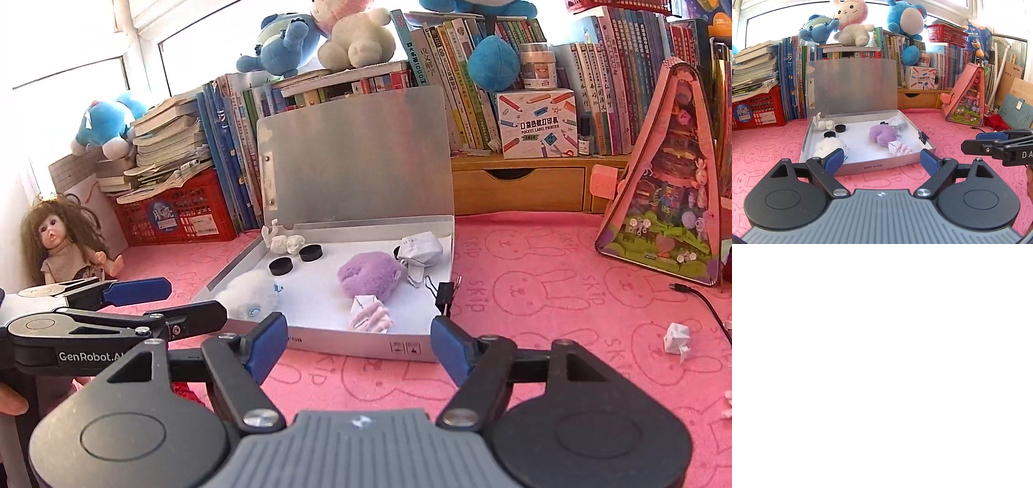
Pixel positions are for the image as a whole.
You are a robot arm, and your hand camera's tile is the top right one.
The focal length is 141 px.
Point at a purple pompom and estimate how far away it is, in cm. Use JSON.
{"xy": [882, 132], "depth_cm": 35.9}
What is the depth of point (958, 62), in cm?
60.6
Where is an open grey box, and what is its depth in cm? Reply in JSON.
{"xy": [875, 166], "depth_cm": 26.8}
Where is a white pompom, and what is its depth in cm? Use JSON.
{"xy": [830, 146], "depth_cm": 27.4}
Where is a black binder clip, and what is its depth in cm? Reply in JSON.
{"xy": [923, 136], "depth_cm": 34.9}
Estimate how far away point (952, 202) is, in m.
0.05
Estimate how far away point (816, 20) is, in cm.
39.7
